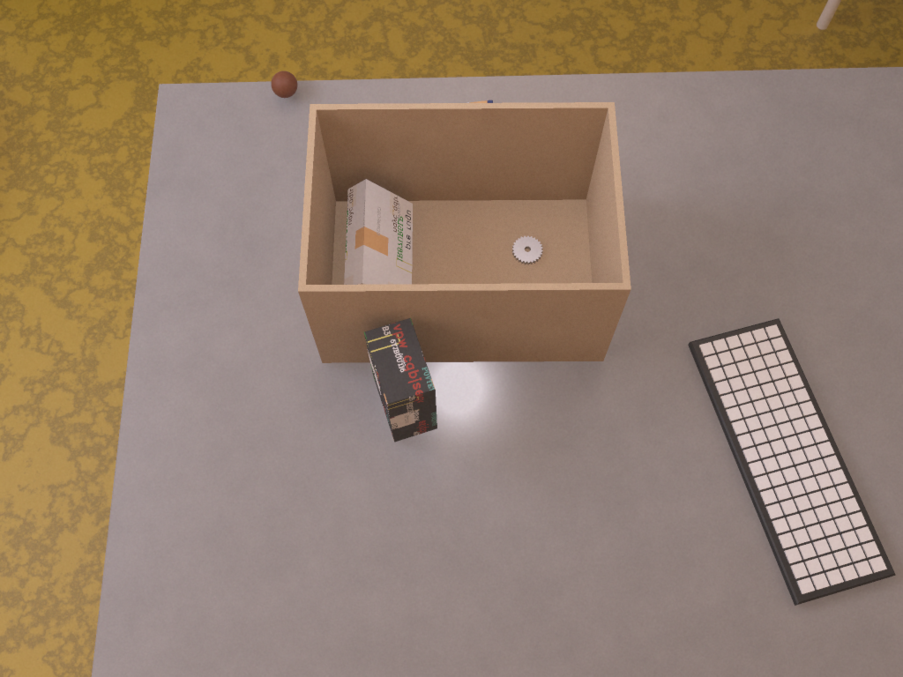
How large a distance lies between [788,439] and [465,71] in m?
1.434

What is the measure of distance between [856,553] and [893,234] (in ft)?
1.564

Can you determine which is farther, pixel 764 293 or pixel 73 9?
pixel 73 9

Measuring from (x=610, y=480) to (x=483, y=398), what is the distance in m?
0.197

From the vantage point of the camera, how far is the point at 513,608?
1172mm

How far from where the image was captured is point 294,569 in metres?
1.191

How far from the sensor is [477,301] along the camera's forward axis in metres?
1.123

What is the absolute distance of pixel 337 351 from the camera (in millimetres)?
1262

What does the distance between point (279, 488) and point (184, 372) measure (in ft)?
0.696

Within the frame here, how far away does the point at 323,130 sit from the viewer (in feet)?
4.060

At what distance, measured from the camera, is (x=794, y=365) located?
128.2cm

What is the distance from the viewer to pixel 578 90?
147.6 centimetres

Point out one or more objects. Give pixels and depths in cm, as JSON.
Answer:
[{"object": "gear", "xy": [525, 255], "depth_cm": 135.2}]

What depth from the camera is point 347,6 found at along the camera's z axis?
2450mm

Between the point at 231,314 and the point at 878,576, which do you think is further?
the point at 231,314

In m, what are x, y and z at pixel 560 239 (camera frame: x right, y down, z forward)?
(0.155, -0.141, 1.370)

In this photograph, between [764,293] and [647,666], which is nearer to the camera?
[647,666]

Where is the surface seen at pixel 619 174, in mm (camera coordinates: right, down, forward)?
(202, -197, 1158)
